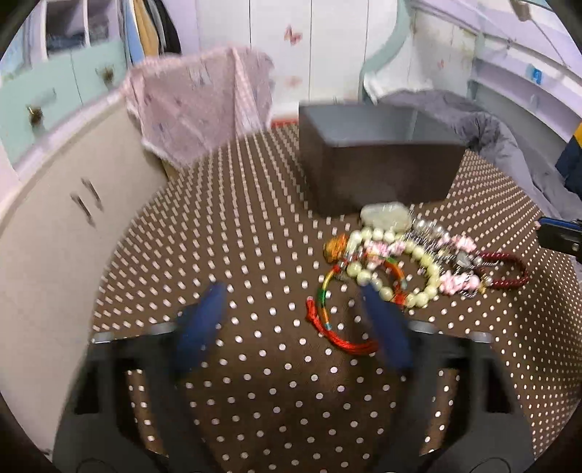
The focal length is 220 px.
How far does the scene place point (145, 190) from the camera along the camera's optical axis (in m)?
0.795

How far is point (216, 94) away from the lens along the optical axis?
0.710 m

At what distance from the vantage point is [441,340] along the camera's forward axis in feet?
0.193

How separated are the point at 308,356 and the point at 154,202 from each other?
0.674 ft

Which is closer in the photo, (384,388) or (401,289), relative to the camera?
(384,388)

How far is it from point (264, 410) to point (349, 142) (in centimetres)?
16.6

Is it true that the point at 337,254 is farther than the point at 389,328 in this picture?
Yes

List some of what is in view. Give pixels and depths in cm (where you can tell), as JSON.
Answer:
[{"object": "dark grey box", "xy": [382, 175], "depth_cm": 15.7}, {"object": "cream cabinet", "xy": [55, 226]}, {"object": "red-green braided bracelet", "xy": [324, 309]}, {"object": "pale bead bracelet", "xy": [429, 269]}, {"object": "dark red bead bracelet", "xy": [502, 269]}]

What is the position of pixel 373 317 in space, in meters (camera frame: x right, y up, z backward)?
(0.036, -0.041, -0.088)

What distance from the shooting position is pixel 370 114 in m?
0.179

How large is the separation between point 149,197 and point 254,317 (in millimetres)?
935

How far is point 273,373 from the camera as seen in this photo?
0.103 metres

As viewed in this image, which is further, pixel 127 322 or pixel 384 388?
pixel 127 322

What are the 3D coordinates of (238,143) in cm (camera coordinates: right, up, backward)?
(-7.2, 10.7, -27.9)

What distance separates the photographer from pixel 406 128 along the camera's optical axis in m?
0.157

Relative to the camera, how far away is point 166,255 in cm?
15.8

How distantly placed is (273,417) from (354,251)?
11.9cm

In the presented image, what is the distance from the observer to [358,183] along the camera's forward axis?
15.9 centimetres
